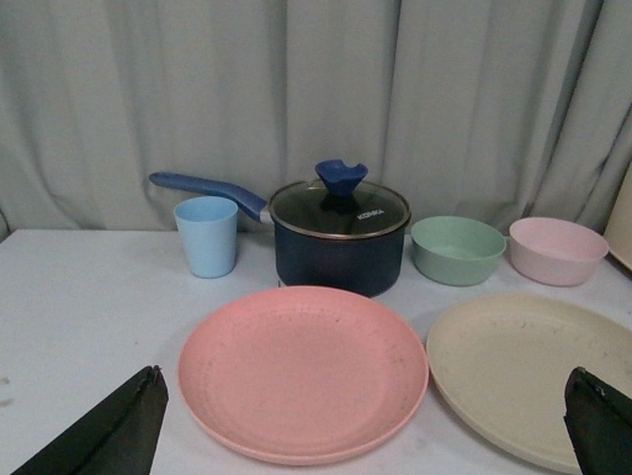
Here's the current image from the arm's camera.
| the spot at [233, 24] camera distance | 55.8 centimetres |
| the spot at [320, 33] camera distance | 55.8 centimetres |
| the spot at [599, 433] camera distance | 8.7 centimetres |
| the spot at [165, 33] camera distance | 55.4 centimetres |
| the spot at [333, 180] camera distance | 56.0 centimetres |
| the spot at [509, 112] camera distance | 63.2 centimetres |
